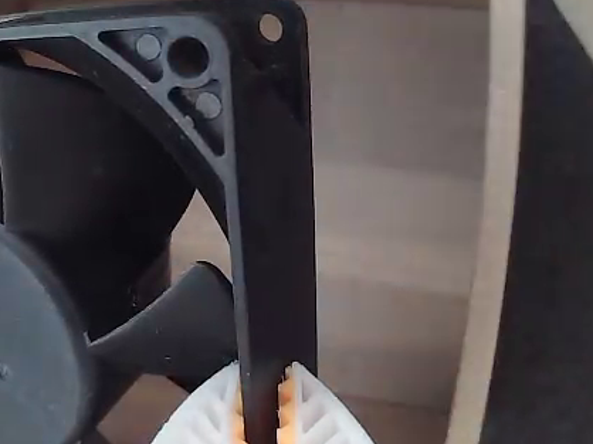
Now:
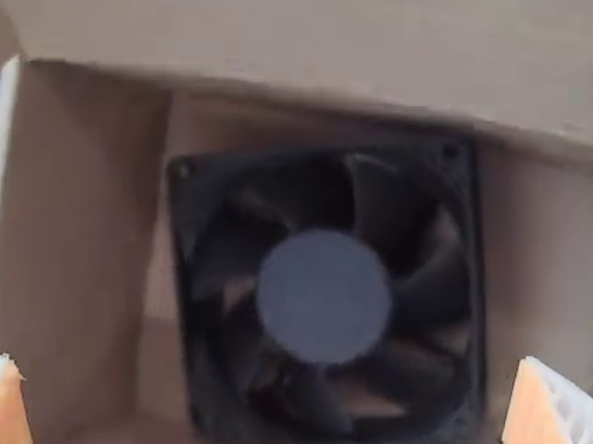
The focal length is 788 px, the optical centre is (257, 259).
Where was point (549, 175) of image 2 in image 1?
[384, 6]
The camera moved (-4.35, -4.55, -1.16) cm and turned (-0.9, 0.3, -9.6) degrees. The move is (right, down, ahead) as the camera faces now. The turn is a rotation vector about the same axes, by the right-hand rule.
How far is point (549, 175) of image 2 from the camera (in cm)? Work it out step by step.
Match in image 1: (384, 6)
Lens distortion: too large to triangulate
Depth by eye ~ 23.3 cm
